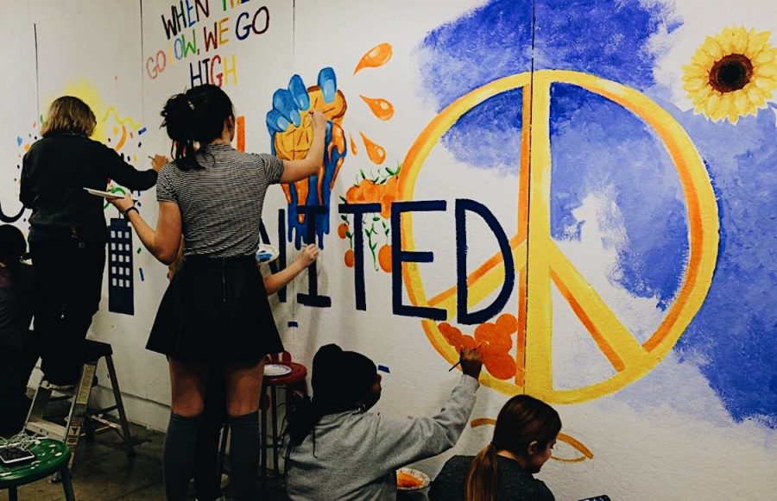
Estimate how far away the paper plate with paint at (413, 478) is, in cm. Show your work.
Edge pixels: (396, 479), (429, 479)
True span ≈ 12.2 cm
Apparent span = 429 - 396 = 33 px
Focal length ≈ 570 px
Distance from the camera = focal length · true span / apparent span = 570 · 12.2 / 33 = 210.7 cm
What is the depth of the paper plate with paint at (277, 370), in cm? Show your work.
Edge pixels: (263, 370), (291, 370)
True span ≈ 12.0 cm
Apparent span = 291 - 263 = 28 px
Distance from the camera = focal length · true span / apparent span = 570 · 12.0 / 28 = 244.3 cm
